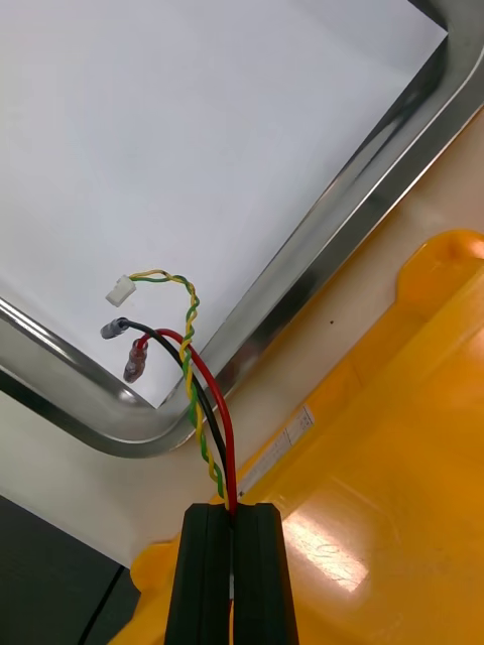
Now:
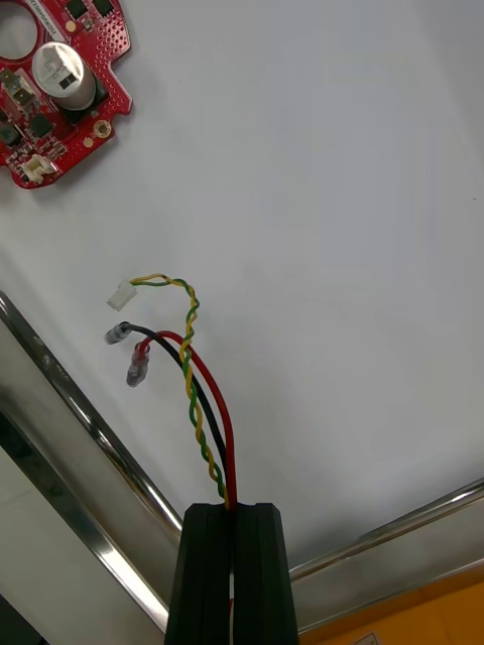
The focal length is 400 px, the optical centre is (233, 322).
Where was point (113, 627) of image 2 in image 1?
[84, 485]
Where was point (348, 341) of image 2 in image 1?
[126, 114]
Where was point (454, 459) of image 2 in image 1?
[281, 193]
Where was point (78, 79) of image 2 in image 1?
out of view
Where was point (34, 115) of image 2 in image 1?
out of view
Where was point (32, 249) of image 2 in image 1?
out of view
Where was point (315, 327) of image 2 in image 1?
[92, 113]
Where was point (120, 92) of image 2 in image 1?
out of view
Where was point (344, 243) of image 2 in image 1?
[74, 20]
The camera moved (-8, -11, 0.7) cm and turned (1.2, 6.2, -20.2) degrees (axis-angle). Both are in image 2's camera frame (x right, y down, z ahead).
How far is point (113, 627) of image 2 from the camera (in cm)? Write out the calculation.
Match in image 1: (84, 485)
Lens distortion: too large to triangulate
Depth: about 22.3 cm
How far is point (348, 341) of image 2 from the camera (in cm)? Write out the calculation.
Match in image 1: (126, 114)
Lens distortion: small
With the camera's turn undone = (126, 114) rotated by (-1.2, -6.2, 20.2) degrees = (160, 87)
Shift in y = 87 - 341 = -254 px
Pixels from centre = 87 - 322 = -235 px
Depth = (focal length * move down - pixels from centre * move ahead) / shift = (400 * (-11) - (-235) * 0.7) / (-254) = (-4400 - (-164.5)) / (-254) = -4235.5 / (-254) = 16.7 cm
